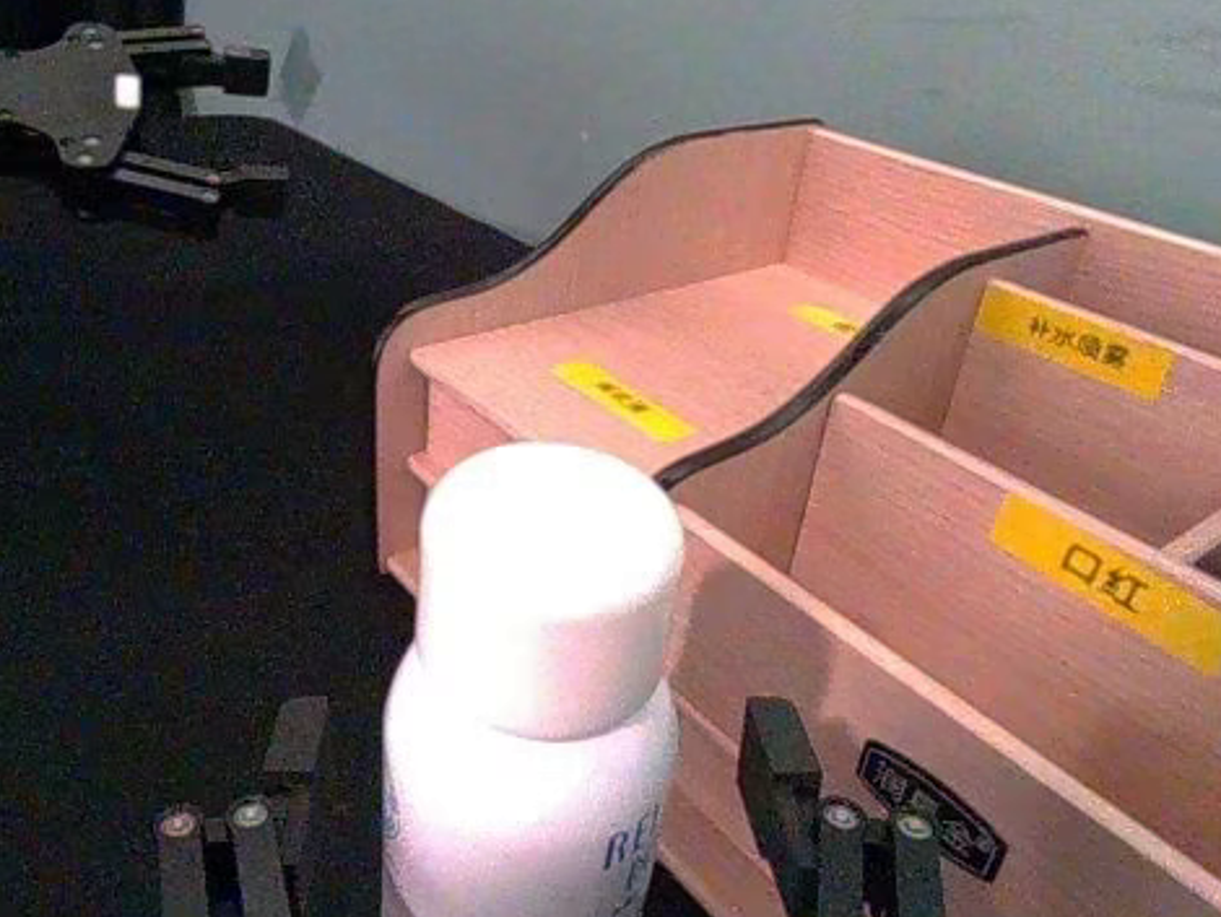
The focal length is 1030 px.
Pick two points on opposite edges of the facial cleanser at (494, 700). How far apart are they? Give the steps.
Actual size ≈ 4.3 cm
Endpoints: (388, 697), (674, 706)
Size in the image = √((674 - 388)² + (706 - 697)²) = 286 px
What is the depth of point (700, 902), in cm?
25.0
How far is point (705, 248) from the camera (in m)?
0.378
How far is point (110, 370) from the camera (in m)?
0.472
